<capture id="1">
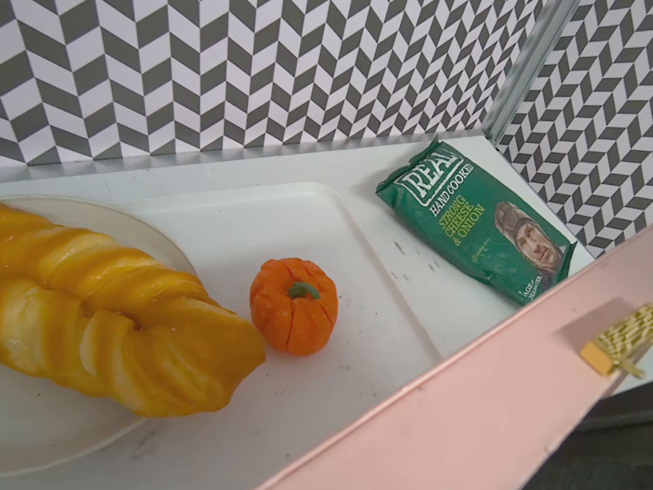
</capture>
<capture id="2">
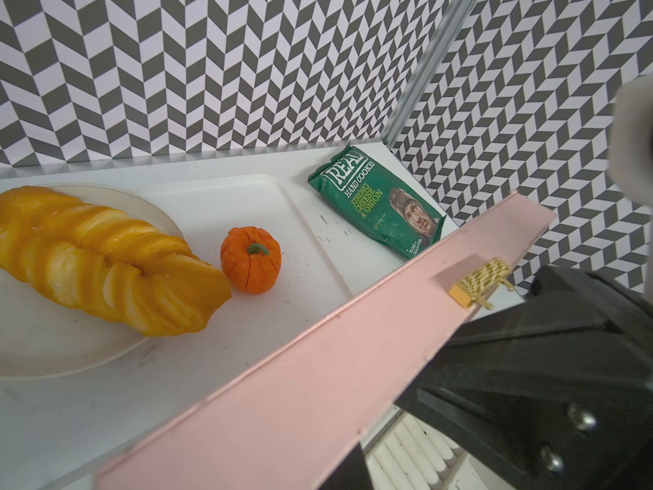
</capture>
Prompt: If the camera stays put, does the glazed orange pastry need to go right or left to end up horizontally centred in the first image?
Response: Right.

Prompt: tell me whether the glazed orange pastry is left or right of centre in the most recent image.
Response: Left.

